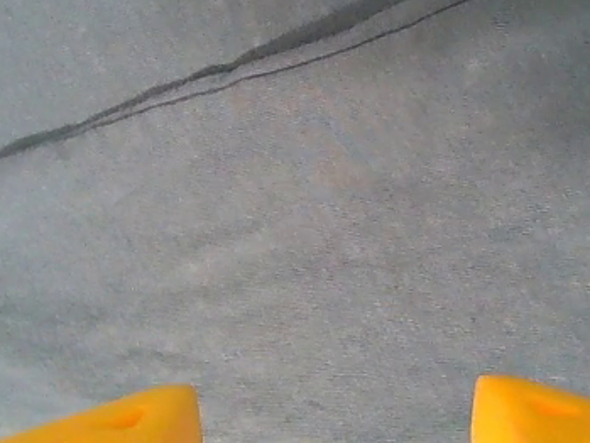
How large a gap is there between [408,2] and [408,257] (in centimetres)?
5.8

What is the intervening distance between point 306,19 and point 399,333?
78 millimetres

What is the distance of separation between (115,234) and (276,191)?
0.06m

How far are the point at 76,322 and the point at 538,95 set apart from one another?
6.30 inches

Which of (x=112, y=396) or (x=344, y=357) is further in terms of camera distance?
(x=112, y=396)

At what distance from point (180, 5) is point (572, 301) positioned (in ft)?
0.35

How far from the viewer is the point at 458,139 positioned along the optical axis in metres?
0.13

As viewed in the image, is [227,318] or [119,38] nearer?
[119,38]

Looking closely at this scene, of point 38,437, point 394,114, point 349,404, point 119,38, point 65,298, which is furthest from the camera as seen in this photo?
point 65,298

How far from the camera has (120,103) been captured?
0.555 feet

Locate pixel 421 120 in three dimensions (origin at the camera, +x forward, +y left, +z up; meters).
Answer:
(0.135, -0.026, 0.021)

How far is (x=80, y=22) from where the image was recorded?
0.535 ft

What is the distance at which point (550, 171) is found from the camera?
12.8cm

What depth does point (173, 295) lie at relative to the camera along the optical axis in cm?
19.2

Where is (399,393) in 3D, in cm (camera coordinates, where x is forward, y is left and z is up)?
(17.1, -2.7, -4.3)

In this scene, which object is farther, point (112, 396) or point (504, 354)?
point (112, 396)

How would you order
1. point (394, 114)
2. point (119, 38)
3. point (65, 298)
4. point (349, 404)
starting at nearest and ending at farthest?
1. point (394, 114)
2. point (119, 38)
3. point (349, 404)
4. point (65, 298)

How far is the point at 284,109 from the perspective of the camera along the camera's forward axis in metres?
0.15

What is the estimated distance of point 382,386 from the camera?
17.2 cm

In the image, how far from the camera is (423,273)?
15.2 centimetres

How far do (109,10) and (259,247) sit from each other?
0.226 ft

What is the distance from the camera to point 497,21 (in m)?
0.12

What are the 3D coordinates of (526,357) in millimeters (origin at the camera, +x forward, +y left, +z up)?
(150, -52, -31)
